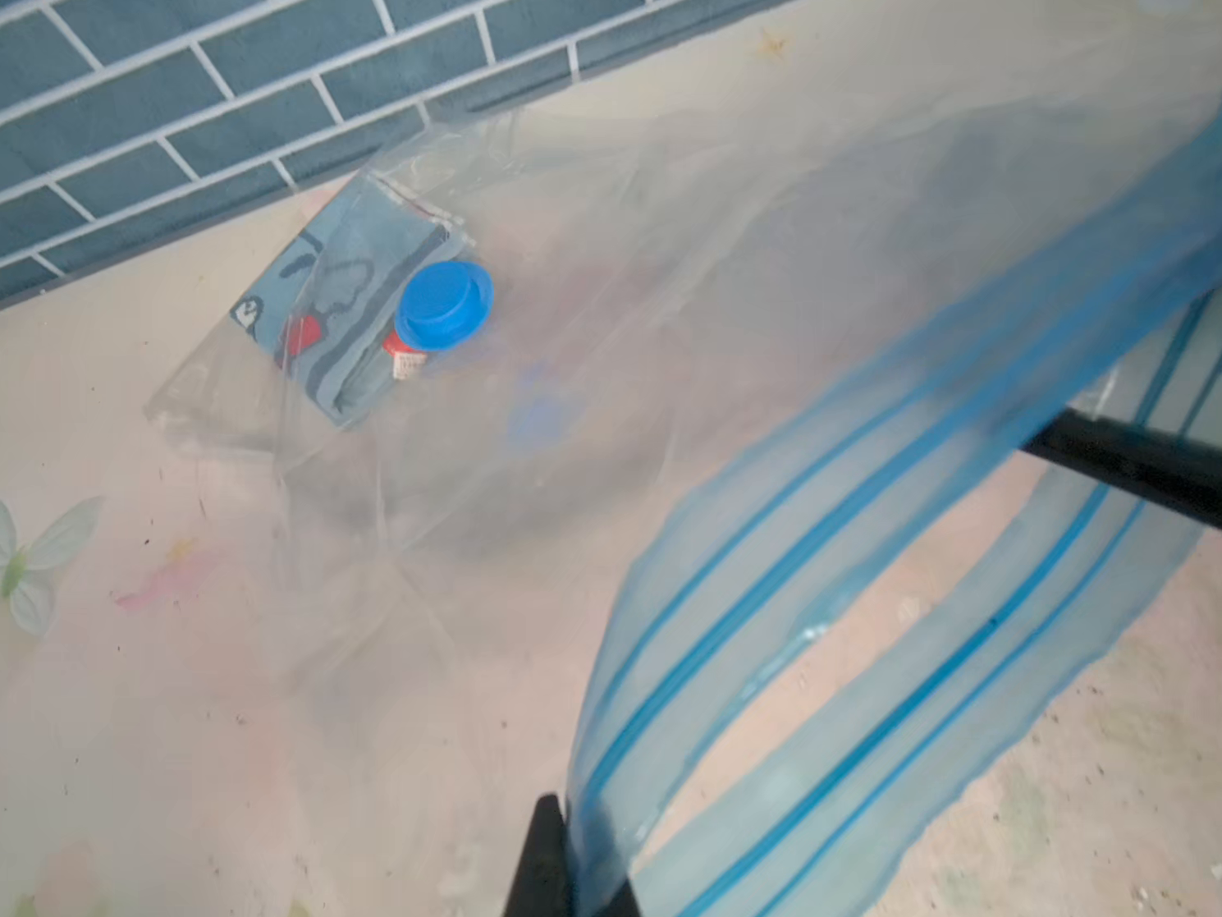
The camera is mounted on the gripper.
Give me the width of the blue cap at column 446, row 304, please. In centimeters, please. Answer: 6
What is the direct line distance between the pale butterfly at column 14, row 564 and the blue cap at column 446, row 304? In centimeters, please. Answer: 32
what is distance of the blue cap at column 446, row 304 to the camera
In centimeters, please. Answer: 34
